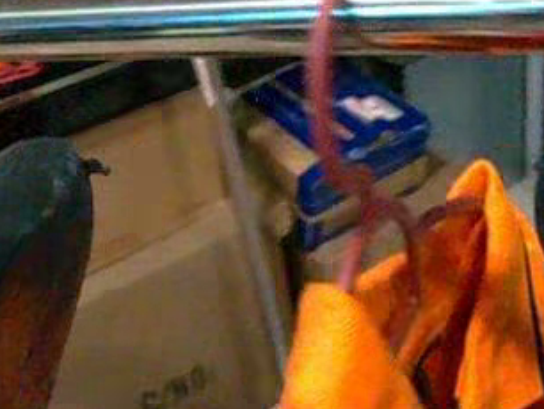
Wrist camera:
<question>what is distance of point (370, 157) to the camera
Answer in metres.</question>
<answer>The camera is 1.07 metres from point (370, 157).</answer>
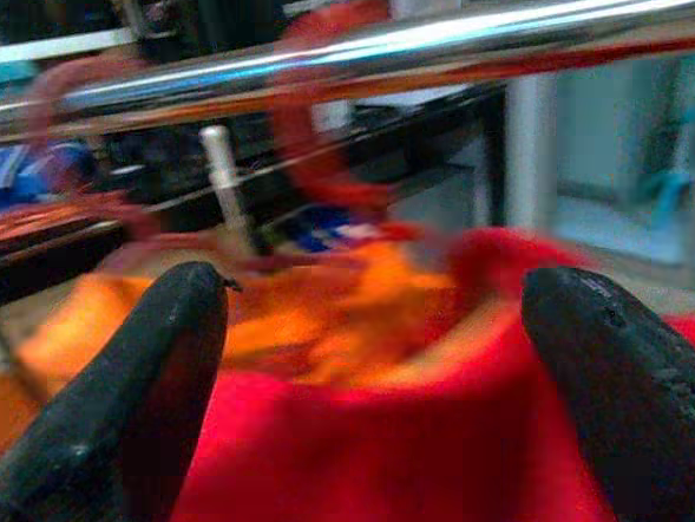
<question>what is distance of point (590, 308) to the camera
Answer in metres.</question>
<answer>The camera is 0.08 metres from point (590, 308).</answer>
